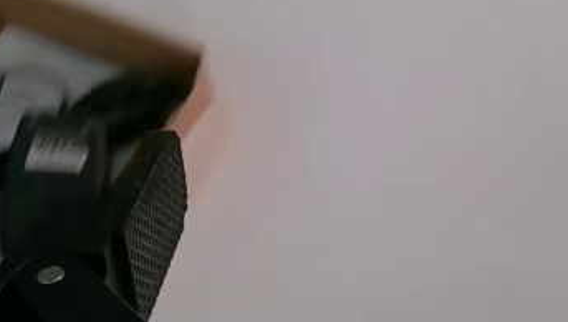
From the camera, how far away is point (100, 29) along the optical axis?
1.625 ft

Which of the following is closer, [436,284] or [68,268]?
[68,268]

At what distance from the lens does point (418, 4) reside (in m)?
0.518

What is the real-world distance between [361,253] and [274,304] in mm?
59

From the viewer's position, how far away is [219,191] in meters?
0.453

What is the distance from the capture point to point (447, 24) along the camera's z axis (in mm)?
507

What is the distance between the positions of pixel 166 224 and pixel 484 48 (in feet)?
1.287

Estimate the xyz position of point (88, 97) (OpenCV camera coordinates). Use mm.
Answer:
(-126, -43, 489)

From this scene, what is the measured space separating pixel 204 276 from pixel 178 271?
0.051ft

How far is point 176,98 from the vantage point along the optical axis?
482 millimetres

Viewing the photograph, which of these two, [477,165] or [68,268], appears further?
[477,165]

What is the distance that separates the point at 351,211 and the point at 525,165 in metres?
0.116

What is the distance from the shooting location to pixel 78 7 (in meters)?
0.490

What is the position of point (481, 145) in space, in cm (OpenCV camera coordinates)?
(12.8, -1.0, 45.6)

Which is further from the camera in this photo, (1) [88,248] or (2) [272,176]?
(2) [272,176]

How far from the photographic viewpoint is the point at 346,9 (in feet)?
1.707

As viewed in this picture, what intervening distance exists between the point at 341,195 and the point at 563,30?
0.681 ft

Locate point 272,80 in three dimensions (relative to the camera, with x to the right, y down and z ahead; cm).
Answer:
(-0.7, -5.5, 49.3)

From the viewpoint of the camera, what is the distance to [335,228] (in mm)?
437

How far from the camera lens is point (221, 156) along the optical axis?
466mm

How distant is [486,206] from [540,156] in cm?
5.3
